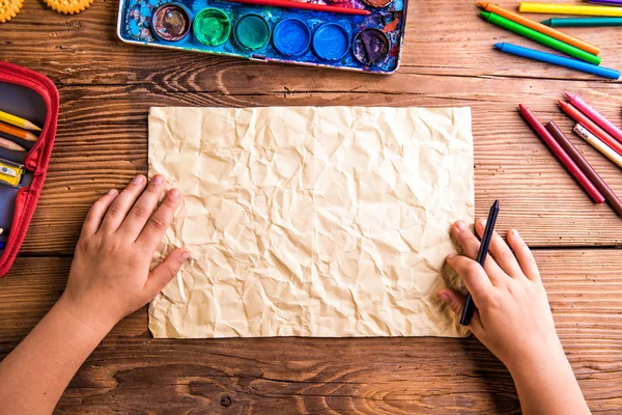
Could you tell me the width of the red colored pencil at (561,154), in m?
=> around 0.010 m
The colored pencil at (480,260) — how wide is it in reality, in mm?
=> around 9 mm
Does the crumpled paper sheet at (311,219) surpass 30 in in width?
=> no
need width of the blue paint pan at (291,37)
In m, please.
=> around 0.034 m
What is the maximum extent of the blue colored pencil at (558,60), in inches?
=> around 4.7 in
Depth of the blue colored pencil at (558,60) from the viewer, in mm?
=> around 636 mm
